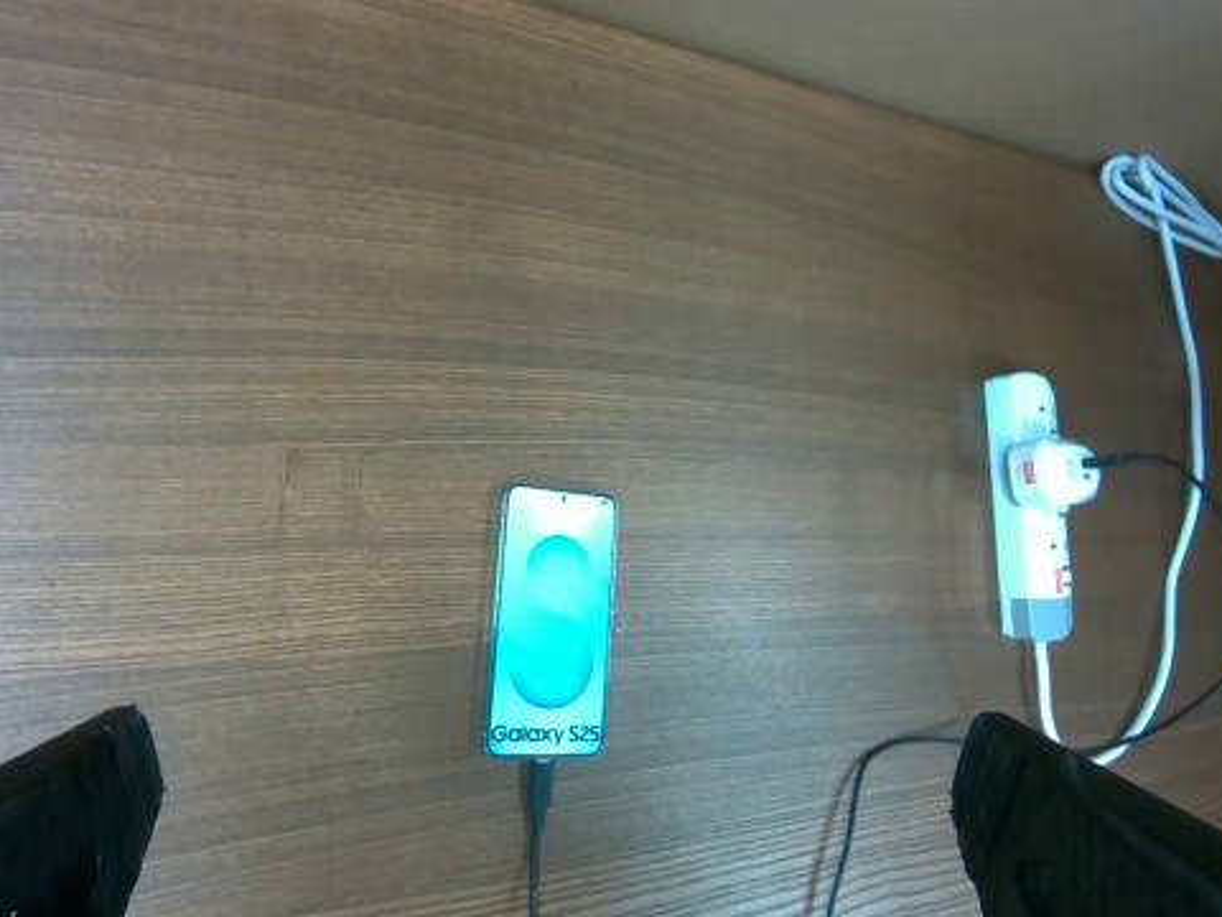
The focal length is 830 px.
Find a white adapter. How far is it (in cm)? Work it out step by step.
Position in the image: (1045, 482)
Edge pixels: (1037, 374), (1056, 641)
Size in pixels = √((1056 − 1037)² + (641 − 374)²) = 268 px
Real size ≈ 20.4 cm
Distance = focal length × real size / size in pixels = 830 × 20.4 / 268 = 63.2 cm
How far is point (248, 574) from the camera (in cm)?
39.4
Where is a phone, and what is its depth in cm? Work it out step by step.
Position in the image: (558, 526)
Edge pixels: (543, 754), (563, 492)
Size in pixels = √((563 − 543)² + (754 − 492)²) = 263 px
Real size ≈ 14.2 cm
Distance = focal length × real size / size in pixels = 830 × 14.2 / 263 = 44.8 cm
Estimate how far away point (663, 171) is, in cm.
53.5
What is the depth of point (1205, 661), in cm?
74.2
